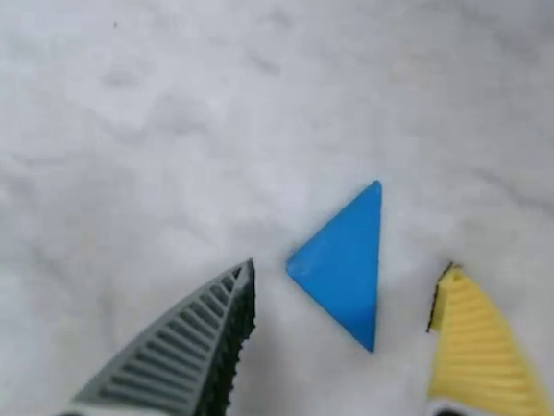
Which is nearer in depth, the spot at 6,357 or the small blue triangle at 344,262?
Should be the small blue triangle at 344,262.
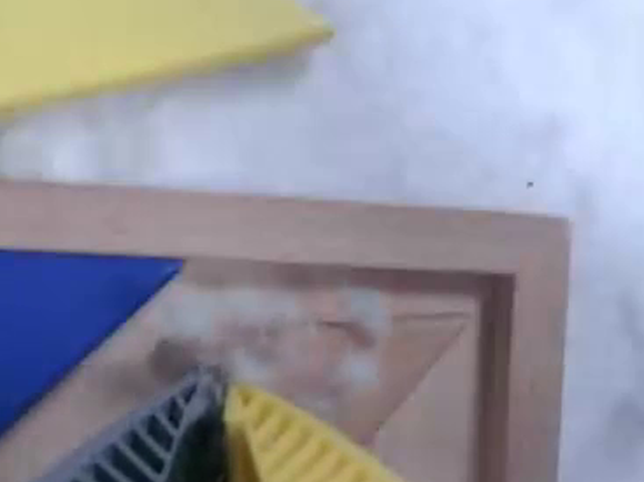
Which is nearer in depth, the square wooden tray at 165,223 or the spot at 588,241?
Should be the square wooden tray at 165,223.
